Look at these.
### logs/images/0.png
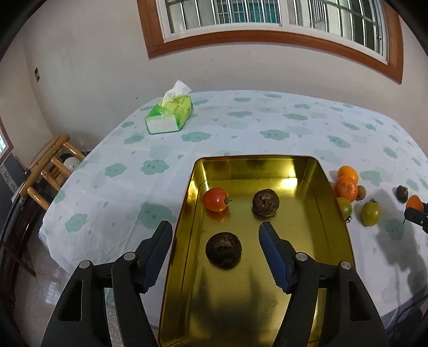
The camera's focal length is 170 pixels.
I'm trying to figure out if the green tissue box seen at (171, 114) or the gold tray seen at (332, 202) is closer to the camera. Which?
The gold tray
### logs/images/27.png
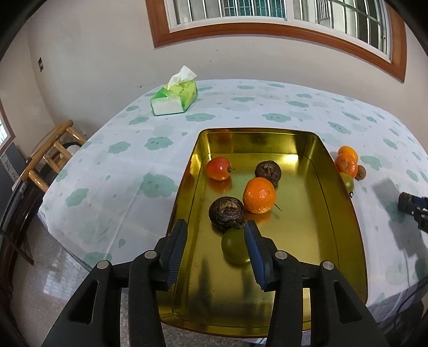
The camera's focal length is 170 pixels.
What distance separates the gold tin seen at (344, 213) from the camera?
13.1 cm
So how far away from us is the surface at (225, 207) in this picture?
16.5 cm
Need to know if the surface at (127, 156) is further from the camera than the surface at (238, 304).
Yes
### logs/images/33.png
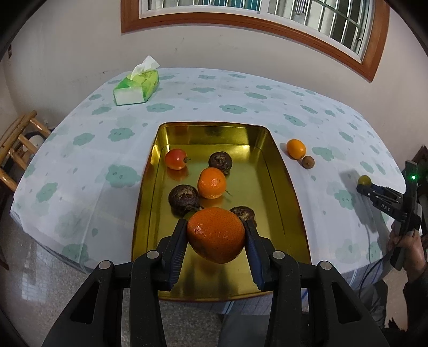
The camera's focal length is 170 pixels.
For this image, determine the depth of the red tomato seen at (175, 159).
22.7 cm
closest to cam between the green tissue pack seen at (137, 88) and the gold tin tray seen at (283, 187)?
The gold tin tray
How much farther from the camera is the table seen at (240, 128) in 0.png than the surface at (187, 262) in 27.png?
21.2 cm
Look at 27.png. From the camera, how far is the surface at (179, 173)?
24.4 cm
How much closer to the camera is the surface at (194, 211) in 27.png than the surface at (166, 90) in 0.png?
64.9 cm
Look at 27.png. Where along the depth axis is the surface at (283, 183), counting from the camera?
21.0 cm
